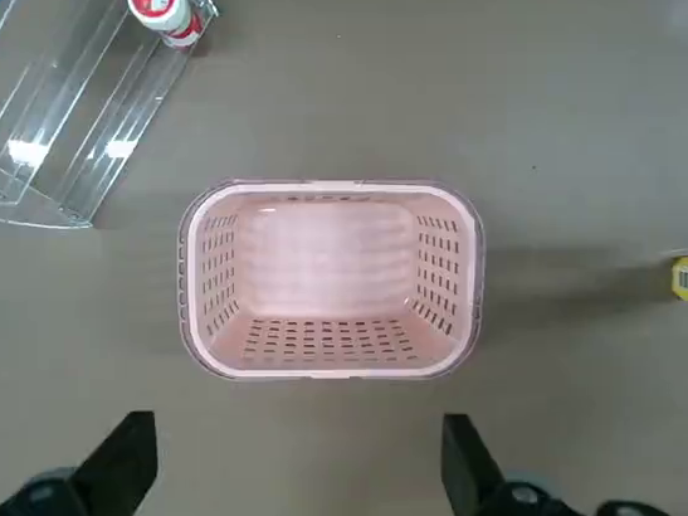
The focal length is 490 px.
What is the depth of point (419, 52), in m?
0.621
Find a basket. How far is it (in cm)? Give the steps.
Pixel: (332, 188)
Endpoints: (179, 279), (482, 279)
Apparent size = 482 - 179 = 303 px
Real size ≈ 29.8 cm
Distance = focal length * real size / apparent size = 490 * 29.8 / 303 = 48.2 cm
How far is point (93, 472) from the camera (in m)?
0.108
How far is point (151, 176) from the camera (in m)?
0.629
